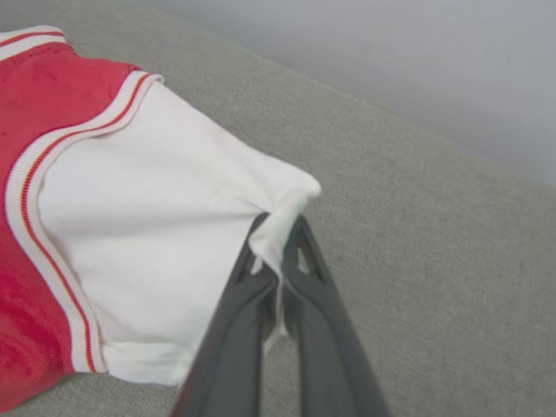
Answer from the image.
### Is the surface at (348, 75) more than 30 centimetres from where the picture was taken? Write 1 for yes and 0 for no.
1

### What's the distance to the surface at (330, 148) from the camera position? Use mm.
280

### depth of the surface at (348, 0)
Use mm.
401

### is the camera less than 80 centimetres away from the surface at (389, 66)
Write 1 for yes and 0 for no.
1

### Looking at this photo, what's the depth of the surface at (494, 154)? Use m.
0.493

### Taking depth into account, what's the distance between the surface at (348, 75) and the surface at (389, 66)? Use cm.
5.4

